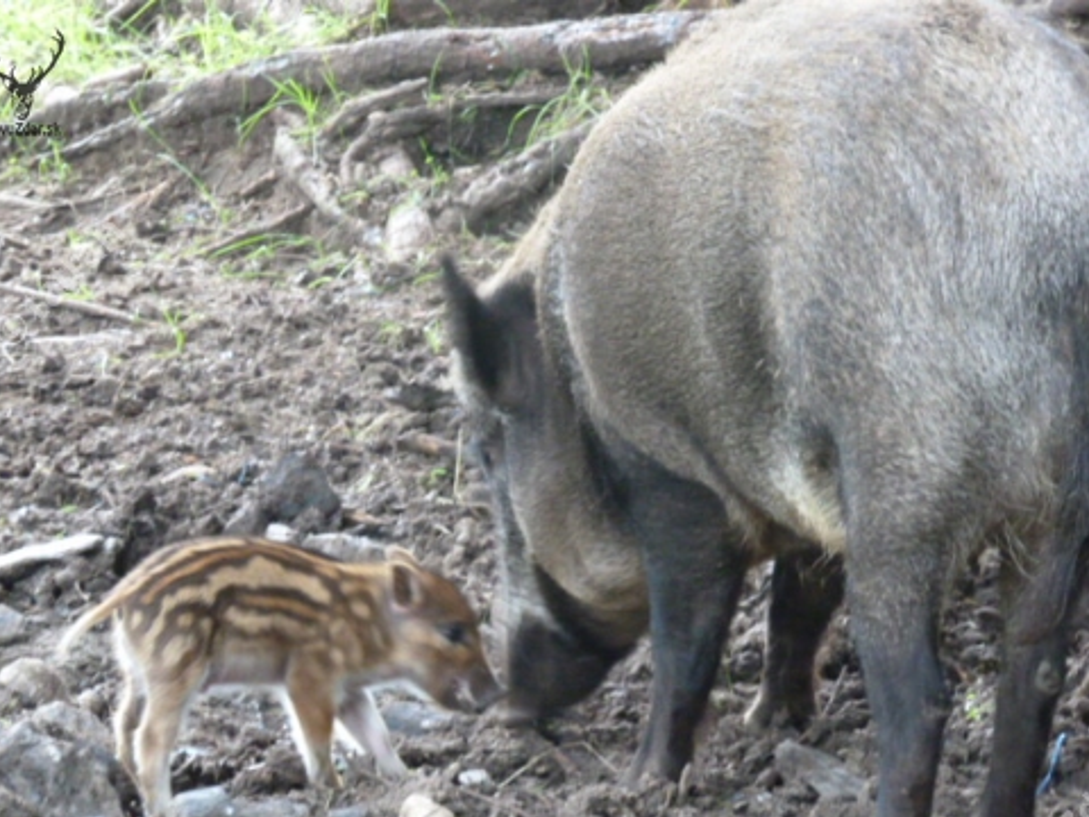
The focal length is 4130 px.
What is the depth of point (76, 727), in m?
9.719
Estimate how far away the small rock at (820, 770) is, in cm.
983.6
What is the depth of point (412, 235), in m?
16.609
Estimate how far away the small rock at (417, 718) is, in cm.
1097.7
